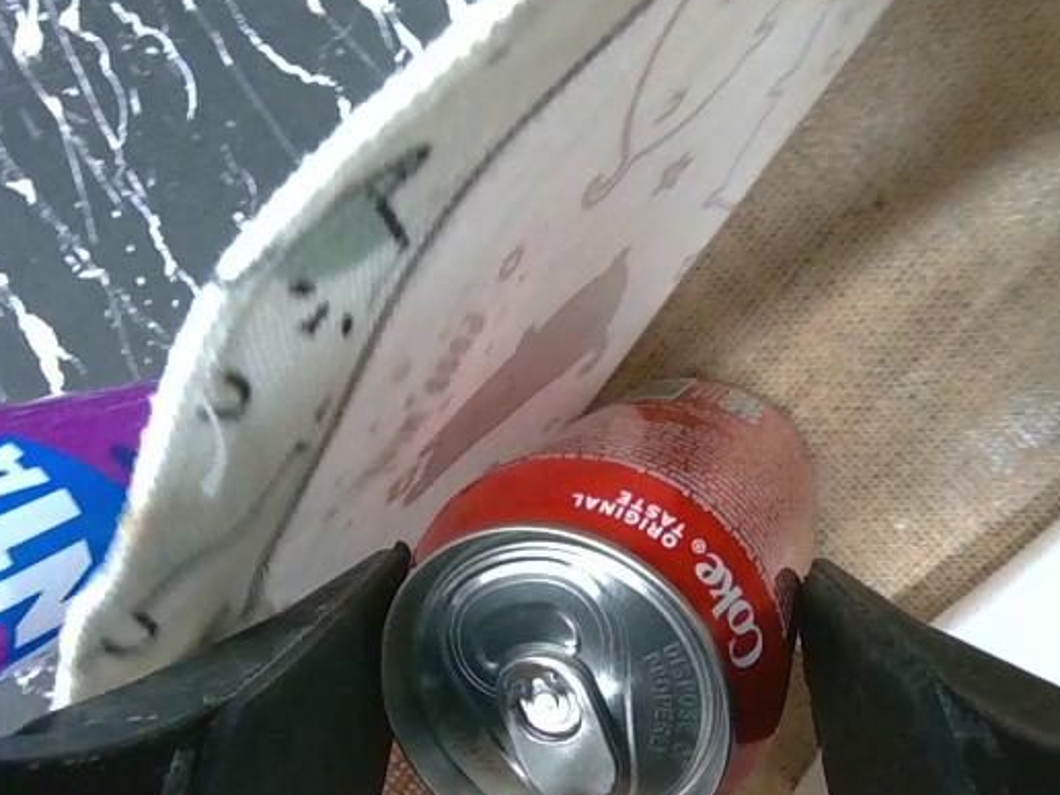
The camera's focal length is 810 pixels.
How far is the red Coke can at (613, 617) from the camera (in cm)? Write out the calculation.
Real size ≈ 5.7 cm
Endpoints: (410, 580), (791, 650)
Apparent size = √((791 − 410)² + (650 − 580)²) = 387 px
Distance = focal length × real size ÷ apparent size = 810 × 5.7 ÷ 387 = 11.9 cm
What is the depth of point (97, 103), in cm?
24.8
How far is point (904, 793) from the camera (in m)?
0.095
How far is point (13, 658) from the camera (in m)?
0.183
